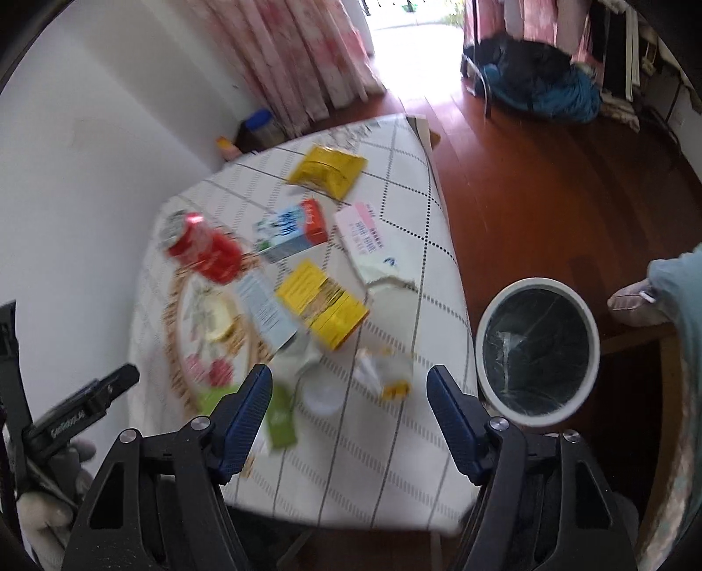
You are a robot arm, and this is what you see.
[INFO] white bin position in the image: (x=537, y=351)
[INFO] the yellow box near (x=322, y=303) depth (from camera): 0.282 m
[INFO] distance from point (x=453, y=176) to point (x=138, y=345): 0.959 m
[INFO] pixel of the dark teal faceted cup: not in view
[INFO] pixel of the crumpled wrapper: (x=384, y=366)
